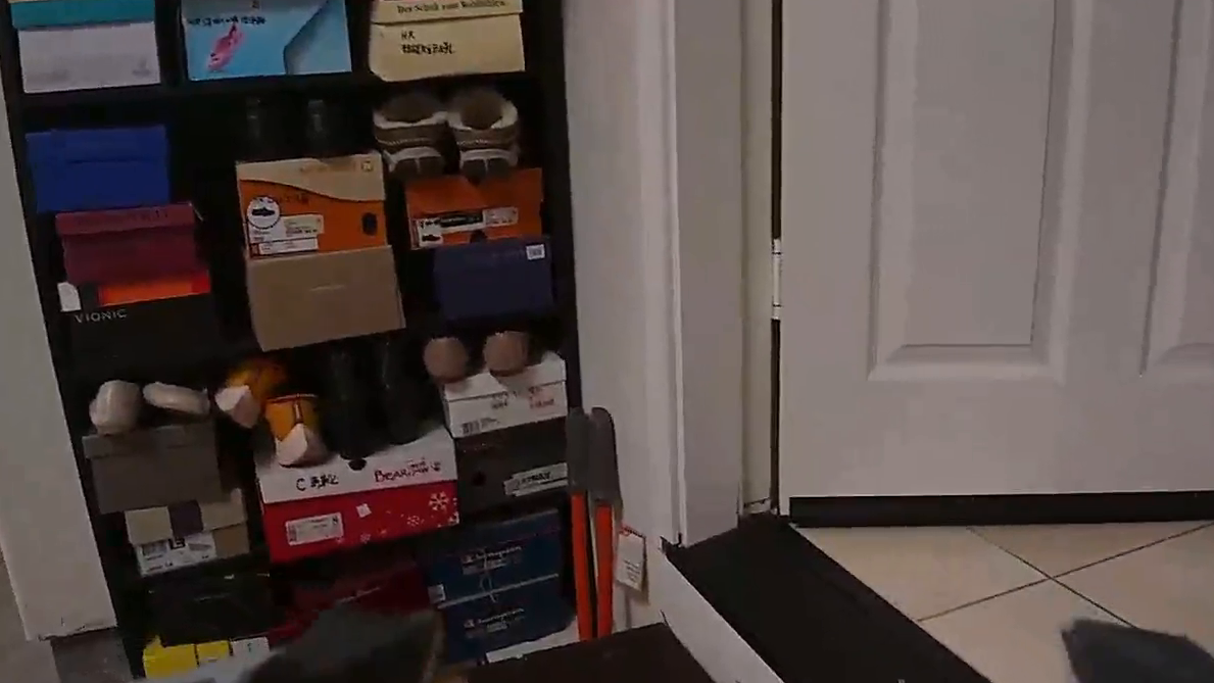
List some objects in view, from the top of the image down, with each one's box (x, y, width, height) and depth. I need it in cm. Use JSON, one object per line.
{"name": "shoe", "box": [446, 86, 75, 95], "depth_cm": 135.9}
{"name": "shoe", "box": [373, 88, 75, 94], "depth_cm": 132.4}
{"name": "shoe box", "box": [403, 166, 141, 83], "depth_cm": 138.8}
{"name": "shoe box", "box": [442, 353, 127, 86], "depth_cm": 149.1}

